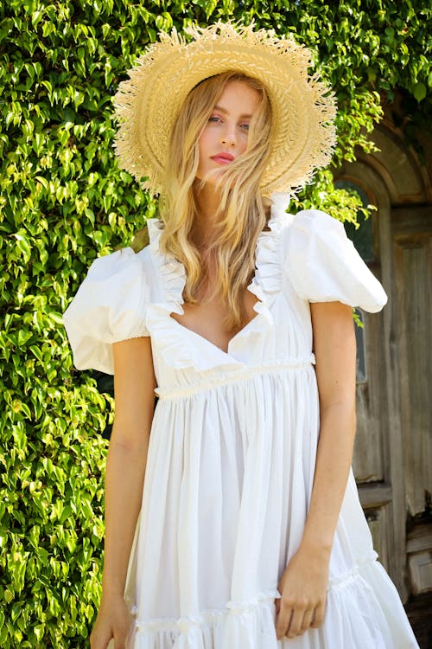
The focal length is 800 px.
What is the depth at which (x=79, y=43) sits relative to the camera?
106 inches

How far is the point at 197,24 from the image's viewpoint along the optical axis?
2883 millimetres

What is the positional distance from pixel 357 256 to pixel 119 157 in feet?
2.55

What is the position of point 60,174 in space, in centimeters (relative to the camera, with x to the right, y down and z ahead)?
(-52, -50, 268)

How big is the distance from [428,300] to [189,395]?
251 cm

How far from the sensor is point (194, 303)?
1856 mm

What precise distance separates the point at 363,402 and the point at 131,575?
219 centimetres

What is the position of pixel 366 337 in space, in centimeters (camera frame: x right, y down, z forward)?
(73, 6, 387)

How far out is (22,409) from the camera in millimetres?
2600

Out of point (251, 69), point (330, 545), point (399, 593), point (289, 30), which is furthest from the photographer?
point (399, 593)

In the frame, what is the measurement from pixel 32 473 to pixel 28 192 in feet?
3.04

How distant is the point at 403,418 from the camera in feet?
12.9

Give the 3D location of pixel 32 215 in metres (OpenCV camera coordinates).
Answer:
(-0.60, -0.36, 2.62)

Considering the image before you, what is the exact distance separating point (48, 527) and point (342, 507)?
1.24m

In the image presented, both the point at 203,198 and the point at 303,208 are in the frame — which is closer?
the point at 203,198

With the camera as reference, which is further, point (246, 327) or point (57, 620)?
point (57, 620)

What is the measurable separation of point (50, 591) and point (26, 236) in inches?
45.8

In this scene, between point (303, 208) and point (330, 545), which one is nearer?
point (330, 545)

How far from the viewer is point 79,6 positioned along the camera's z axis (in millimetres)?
2707

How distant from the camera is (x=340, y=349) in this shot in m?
1.71

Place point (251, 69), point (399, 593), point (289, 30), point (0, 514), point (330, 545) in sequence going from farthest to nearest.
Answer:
1. point (399, 593)
2. point (289, 30)
3. point (0, 514)
4. point (251, 69)
5. point (330, 545)

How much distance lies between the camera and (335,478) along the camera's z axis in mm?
1635

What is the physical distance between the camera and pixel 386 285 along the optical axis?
12.7 ft
